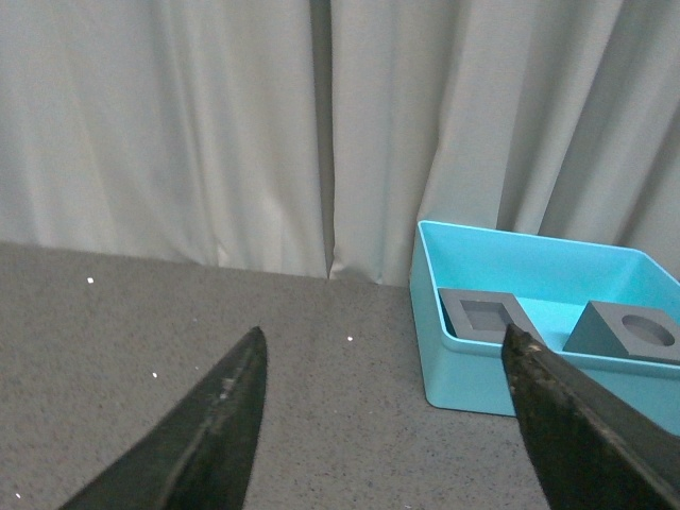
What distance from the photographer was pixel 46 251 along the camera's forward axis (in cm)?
60.2

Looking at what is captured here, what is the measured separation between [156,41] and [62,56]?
0.113 metres

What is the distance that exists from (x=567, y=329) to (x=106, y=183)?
65.3 centimetres

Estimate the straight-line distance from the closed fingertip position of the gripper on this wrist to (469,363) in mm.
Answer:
324

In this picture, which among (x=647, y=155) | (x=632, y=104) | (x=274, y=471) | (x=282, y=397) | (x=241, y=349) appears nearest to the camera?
(x=241, y=349)

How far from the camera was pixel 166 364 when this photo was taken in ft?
1.475

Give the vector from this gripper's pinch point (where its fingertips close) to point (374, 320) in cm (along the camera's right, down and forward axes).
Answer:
(3.5, 5.8, 45.2)

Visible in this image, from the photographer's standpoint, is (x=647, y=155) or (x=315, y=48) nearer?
(x=315, y=48)

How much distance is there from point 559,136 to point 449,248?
0.631 feet

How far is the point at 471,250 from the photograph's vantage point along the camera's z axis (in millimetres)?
593

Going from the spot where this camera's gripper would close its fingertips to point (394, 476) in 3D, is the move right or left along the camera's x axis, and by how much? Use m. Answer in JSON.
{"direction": "right", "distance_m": 0.038}

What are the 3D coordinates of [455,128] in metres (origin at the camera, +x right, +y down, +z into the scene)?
(0.137, -0.158, 0.501)

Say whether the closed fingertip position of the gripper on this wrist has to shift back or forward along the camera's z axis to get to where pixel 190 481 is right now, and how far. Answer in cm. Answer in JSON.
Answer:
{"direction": "back", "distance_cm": 4.2}

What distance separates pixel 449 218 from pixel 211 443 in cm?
54.6

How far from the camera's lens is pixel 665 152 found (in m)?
0.563

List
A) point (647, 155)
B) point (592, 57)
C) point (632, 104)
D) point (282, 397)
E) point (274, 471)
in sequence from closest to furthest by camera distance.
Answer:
point (274, 471), point (282, 397), point (592, 57), point (632, 104), point (647, 155)

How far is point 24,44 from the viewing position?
0.484m

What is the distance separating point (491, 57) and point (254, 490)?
1.601 ft

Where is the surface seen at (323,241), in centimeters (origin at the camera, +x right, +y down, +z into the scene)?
(-2.2, -2.7, 59.2)

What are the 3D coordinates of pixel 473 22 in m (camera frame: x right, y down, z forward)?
(0.140, -0.250, 0.441)

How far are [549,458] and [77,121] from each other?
0.613 metres

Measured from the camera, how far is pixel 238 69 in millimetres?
487

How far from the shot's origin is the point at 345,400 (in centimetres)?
43.6

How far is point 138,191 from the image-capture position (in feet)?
1.842

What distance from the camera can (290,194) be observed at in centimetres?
55.7

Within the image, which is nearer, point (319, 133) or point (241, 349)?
point (241, 349)
